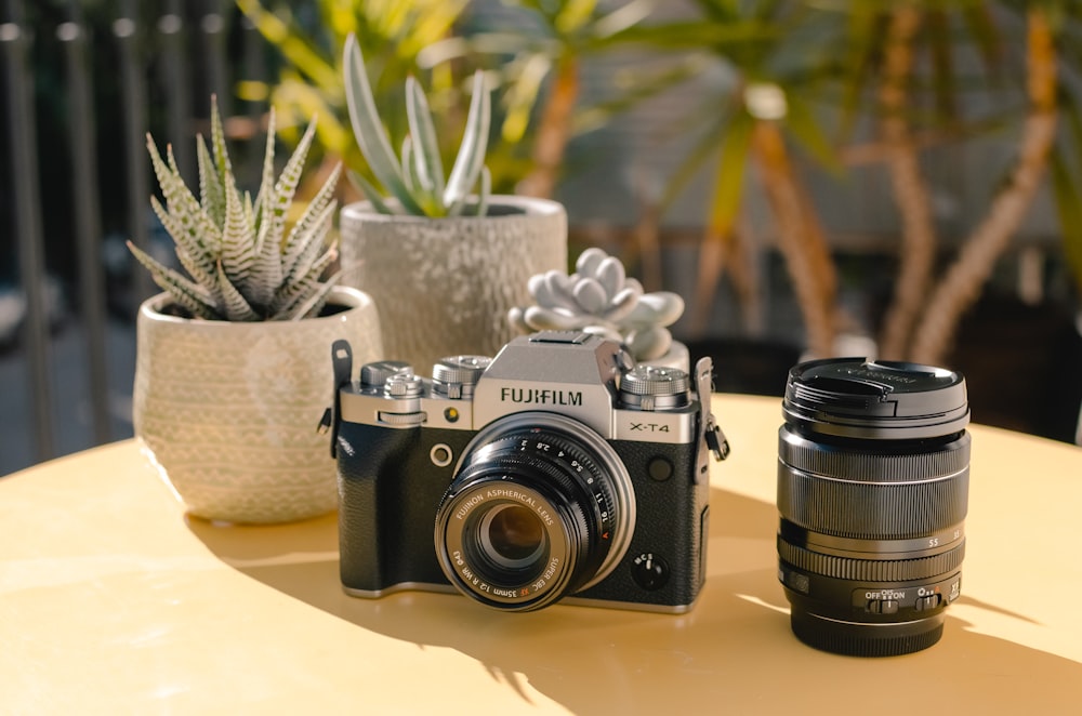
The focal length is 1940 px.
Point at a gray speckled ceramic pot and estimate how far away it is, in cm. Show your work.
Pixel: (451, 274)
Edges: (345, 282), (566, 248)
Apparent span = √((566 − 345)² + (282 − 248)²) = 224 px
True span ≈ 9.7 cm
Depth = focal length × true span / apparent span = 1940 × 9.7 / 224 = 84.0 cm
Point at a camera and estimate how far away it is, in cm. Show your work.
Pixel: (526, 477)
Edges: (338, 467), (708, 484)
Apparent span = √((708 − 338)² + (484 − 467)²) = 370 px
True span ≈ 13.2 cm
Depth = focal length × true span / apparent span = 1940 × 13.2 / 370 = 69.2 cm
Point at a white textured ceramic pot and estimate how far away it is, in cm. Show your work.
Pixel: (246, 407)
Edges: (161, 472), (373, 309)
Apparent span = √((373 − 161)² + (472 − 309)²) = 267 px
True span ≈ 10.5 cm
Depth = focal length × true span / apparent span = 1940 × 10.5 / 267 = 76.3 cm
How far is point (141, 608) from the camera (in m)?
0.705
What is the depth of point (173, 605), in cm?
70.9
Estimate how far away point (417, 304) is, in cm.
83.7
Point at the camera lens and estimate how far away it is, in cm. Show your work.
Pixel: (871, 503)
Edges: (867, 654), (875, 362)
Apparent span = √((875 − 867)² + (654 − 362)²) = 292 px
True span ≈ 9.8 cm
Depth = focal length × true span / apparent span = 1940 × 9.8 / 292 = 65.1 cm
